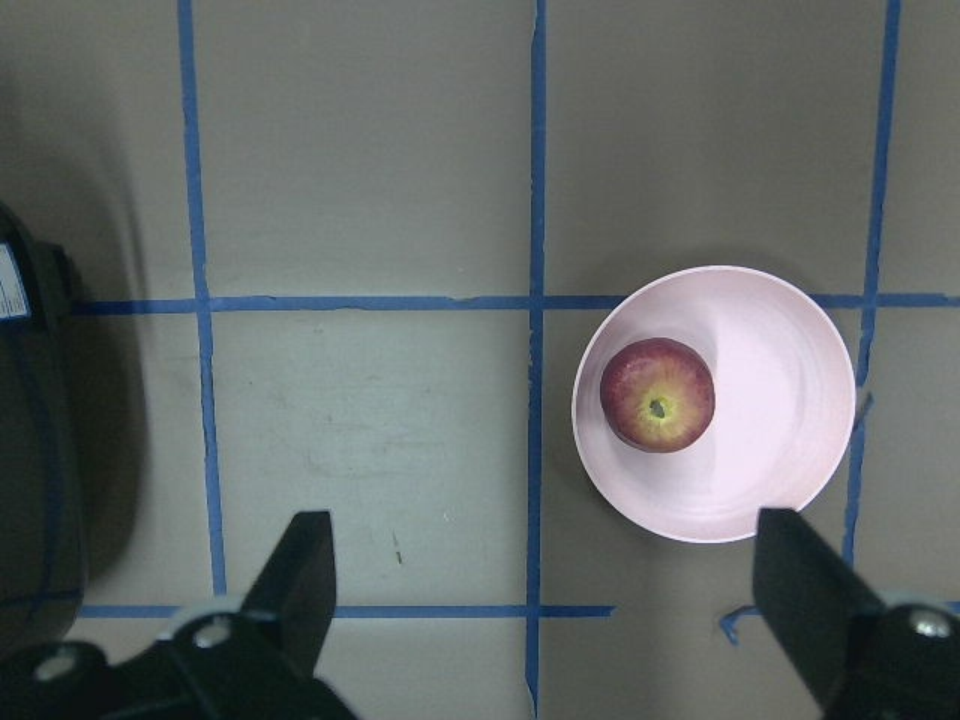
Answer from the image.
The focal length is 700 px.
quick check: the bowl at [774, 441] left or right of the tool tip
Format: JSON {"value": "right"}
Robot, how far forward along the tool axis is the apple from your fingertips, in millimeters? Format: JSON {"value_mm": 277}
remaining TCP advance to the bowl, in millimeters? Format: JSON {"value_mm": 344}
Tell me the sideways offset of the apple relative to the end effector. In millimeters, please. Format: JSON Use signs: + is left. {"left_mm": -85}
